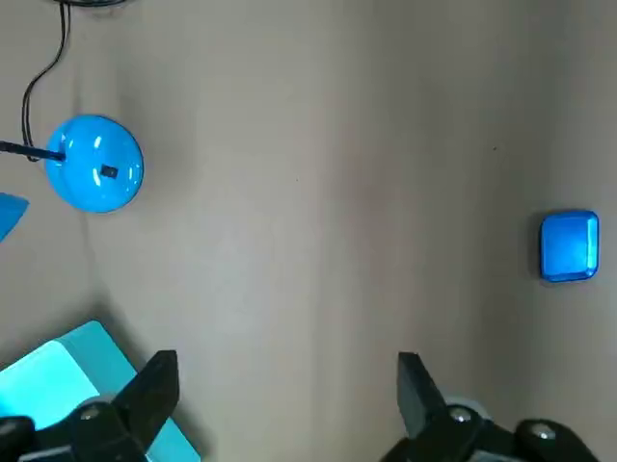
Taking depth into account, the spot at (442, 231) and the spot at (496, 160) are 135 millimeters apart.
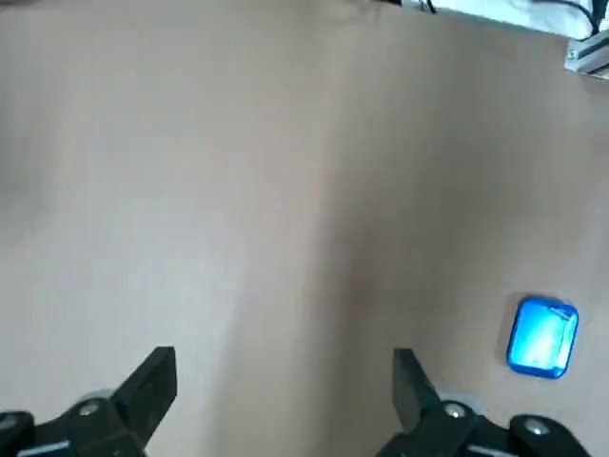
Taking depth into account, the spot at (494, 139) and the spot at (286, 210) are 305 millimeters apart.
